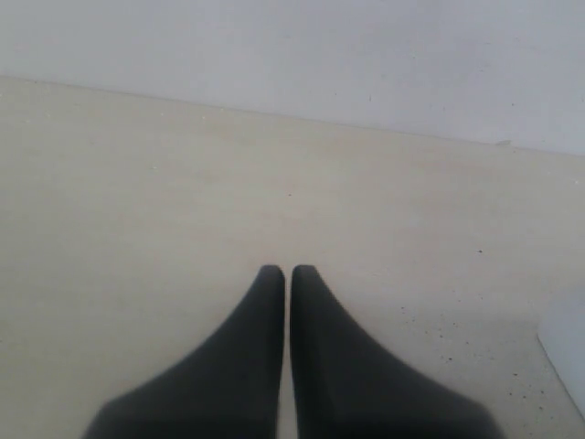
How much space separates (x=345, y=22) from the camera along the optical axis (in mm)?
598

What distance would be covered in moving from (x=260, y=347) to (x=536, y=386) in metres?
0.34

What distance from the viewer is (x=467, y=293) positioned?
41.1 centimetres

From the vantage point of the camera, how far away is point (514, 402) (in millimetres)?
320

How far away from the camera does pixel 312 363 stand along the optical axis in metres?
0.07

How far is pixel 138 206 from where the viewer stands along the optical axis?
446 mm

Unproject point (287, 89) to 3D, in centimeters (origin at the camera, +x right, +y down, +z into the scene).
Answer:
(-0.5, -16.0, 65.5)

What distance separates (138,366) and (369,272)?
0.694 feet

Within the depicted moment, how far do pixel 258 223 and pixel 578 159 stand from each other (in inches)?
21.91

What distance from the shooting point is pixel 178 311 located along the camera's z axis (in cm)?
34.5

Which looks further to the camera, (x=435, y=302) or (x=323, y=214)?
(x=323, y=214)

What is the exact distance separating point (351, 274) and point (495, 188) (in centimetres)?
29.2

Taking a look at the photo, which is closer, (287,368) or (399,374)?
(399,374)

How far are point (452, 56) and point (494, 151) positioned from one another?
0.547 feet

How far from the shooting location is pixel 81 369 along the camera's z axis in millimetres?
295

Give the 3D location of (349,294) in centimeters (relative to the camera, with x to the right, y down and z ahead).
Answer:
(5.1, 8.1, 38.6)

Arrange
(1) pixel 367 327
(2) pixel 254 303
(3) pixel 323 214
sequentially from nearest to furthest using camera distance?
(2) pixel 254 303 → (1) pixel 367 327 → (3) pixel 323 214

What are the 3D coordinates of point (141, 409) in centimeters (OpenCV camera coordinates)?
(-1.8, 2.5, 5.4)

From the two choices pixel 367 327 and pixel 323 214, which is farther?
pixel 323 214

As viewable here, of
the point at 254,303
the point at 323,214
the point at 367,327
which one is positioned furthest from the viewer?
the point at 323,214

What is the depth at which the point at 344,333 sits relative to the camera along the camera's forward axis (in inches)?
3.21

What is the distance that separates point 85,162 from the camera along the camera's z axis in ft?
1.63

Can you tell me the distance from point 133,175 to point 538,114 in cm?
58.5
